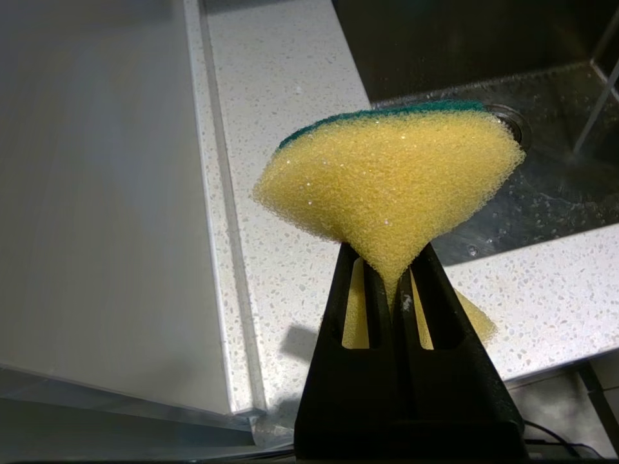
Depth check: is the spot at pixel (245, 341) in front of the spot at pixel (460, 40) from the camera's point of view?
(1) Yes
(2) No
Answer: (1)
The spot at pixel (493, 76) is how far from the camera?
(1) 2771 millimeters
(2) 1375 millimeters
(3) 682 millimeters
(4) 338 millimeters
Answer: (3)
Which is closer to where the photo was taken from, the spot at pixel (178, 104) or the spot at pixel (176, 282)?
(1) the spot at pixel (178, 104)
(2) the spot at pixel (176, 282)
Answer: (2)
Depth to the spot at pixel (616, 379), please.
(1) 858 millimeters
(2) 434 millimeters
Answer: (1)
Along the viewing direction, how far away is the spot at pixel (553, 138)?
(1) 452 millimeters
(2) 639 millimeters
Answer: (2)
